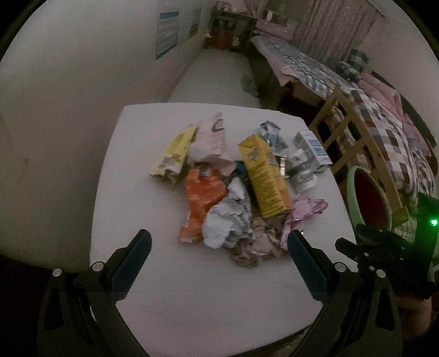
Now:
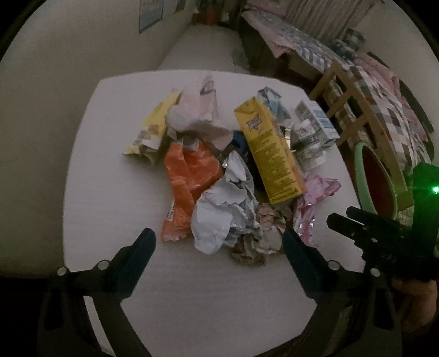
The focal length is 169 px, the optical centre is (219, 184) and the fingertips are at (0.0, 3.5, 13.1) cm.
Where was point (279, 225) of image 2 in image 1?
[270, 234]
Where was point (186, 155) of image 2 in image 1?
[201, 178]
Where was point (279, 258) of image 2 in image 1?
[270, 261]
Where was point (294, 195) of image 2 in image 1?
[280, 211]
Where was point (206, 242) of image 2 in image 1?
[212, 239]
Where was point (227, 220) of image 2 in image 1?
[228, 225]
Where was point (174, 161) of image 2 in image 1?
[192, 183]
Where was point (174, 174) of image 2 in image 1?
[191, 193]
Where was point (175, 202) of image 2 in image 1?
[191, 213]
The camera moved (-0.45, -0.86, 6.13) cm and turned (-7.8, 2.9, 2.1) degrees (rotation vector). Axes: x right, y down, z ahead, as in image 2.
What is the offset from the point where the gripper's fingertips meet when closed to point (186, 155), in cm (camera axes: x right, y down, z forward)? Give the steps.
In image 1: (201, 178)
Lens distortion: small
Corrected for the turn = (201, 178) rotated by (7.8, -2.9, -2.1) degrees = (191, 155)
Disparity in x = 191 - 186 = 5 px, too small to triangulate
Estimated depth ≈ 16.2 cm
Right of the camera = (x - centre x) * depth / focal length = (186 - 219) * 16.2 / 169 = -3.2 cm
Down from the camera = (y - centre y) * depth / focal length = (155 - 184) * 16.2 / 169 = -2.8 cm
Offset = (right, down, depth) - fingertips = (-3.2, -2.8, 16.2) - (0.0, 3.5, 13.1) = (-3.2, -6.3, 3.1) cm
Between the fingers? no
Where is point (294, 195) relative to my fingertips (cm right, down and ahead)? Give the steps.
In image 1: (280, 211)
Lens distortion: small
Corrected for the turn = (280, 211) rotated by (7.8, -2.9, -2.1) degrees = (270, 185)
Disparity in x = 270 - 294 = -24 px
Pixels from centre = 270 - 219 = 51 px
Depth = (focal length * move right - pixels from centre * move ahead) / disparity = (169 * (-0.45) - 51 * 6.13) / (-24) = (-76.05 - 312.63) / (-24) = -388.68 / (-24) = 16.2 cm
Right of the camera ≈ 7.7 cm
Down from the camera ≈ 1.1 cm
Offset = (right, down, depth) - fingertips = (7.7, 1.1, 16.2) - (0.0, 3.5, 13.1) = (7.7, -2.4, 3.1) cm
Between the fingers? no
